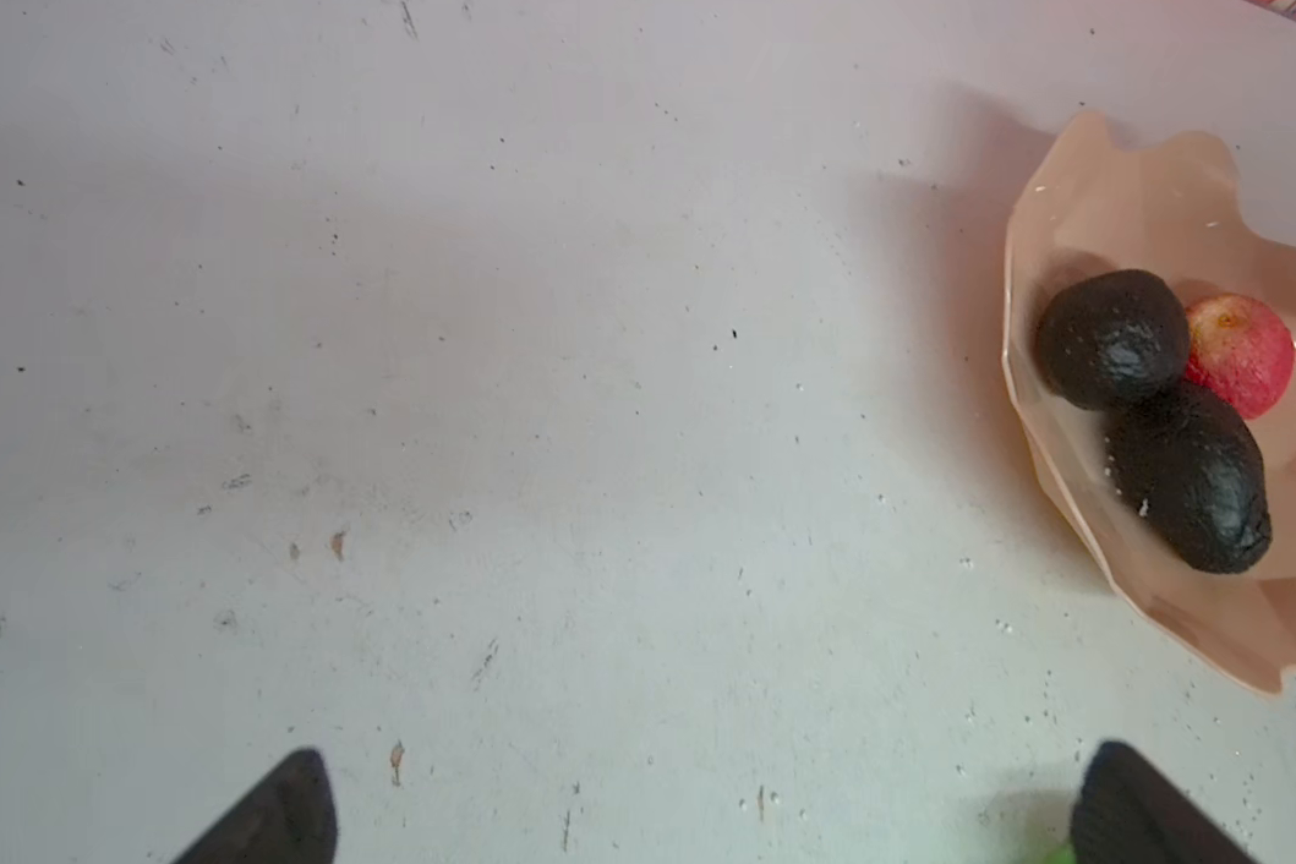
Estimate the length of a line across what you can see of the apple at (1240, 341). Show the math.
True size ≈ 4.6 cm
Edges: (1207, 387), (1267, 305)
Size in pixels = √((1267 − 1207)² + (387 − 305)²) = 102 px
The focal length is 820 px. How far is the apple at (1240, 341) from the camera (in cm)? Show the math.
Distance = focal length × true size / size in pixels = 820 × 4.6 / 102 = 37.0 cm
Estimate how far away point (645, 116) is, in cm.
36.7
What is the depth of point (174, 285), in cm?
26.7
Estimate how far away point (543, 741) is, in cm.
26.4
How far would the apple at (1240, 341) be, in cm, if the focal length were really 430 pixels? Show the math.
Distance = focal length × true size / size in pixels = 430 × 4.6 / 102 = 19.4 cm
